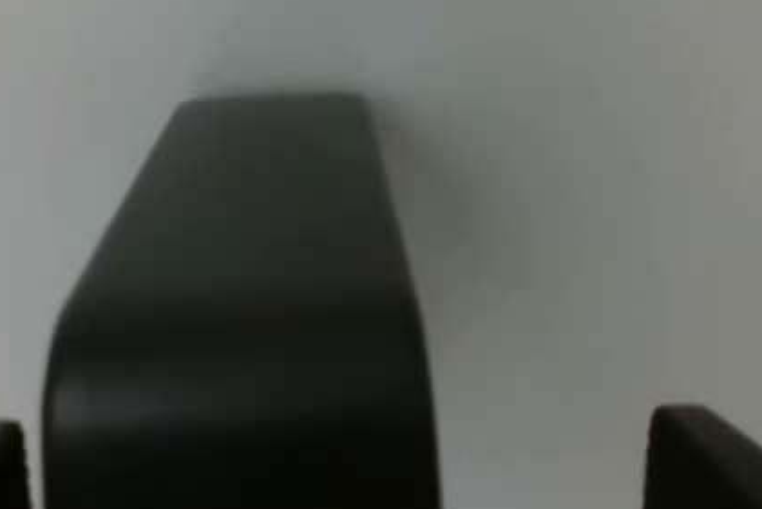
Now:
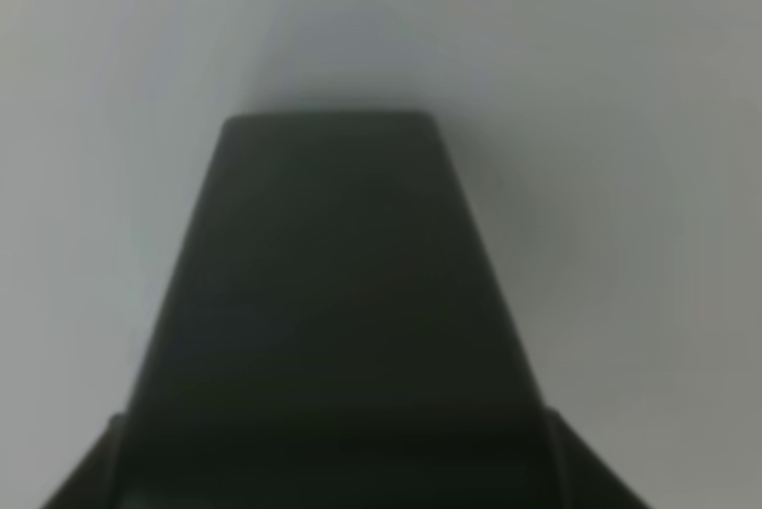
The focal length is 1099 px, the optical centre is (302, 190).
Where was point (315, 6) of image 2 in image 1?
[284, 58]
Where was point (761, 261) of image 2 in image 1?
[691, 296]
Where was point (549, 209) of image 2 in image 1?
[497, 246]
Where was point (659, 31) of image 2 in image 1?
[591, 83]
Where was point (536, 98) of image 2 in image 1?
[483, 143]
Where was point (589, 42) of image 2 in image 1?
[529, 93]
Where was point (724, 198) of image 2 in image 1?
[655, 236]
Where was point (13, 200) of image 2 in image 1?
[5, 236]
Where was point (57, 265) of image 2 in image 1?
[43, 298]
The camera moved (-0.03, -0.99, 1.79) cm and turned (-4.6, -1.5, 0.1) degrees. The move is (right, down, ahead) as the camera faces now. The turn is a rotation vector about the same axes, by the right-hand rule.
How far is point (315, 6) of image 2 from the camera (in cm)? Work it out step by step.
In image 1: (284, 58)
Lens distortion: small
Corrected for the turn = (284, 58) rotated by (4.6, 1.5, -0.1) degrees = (312, -33)
Disparity in y = -33 − 6 = -39 px
Pixels from centre = -33 − 190 = -223 px
Depth = (focal length × move down − pixels from centre × move ahead) ÷ disparity = (1099 × (-0.99) − (-223) × 1.79) ÷ (-39) = (-1088.01 − (-399.17)) ÷ (-39) = -688.84 ÷ (-39) = 17.7 cm
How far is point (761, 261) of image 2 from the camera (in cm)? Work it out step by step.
In image 1: (691, 296)
Lens distortion: small
Corrected for the turn = (691, 296) rotated by (4.6, 1.5, -0.1) degrees = (722, 207)
Disparity in y = 207 − 261 = -54 px
Pixels from centre = 207 − 190 = 17 px
Depth = (focal length × move down − pixels from centre × move ahead) ÷ disparity = (1099 × (-0.99) − 17 × 1.79) ÷ (-54) = (-1088.01 − 30.43) ÷ (-54) = -1118.44 ÷ (-54) = 20.7 cm
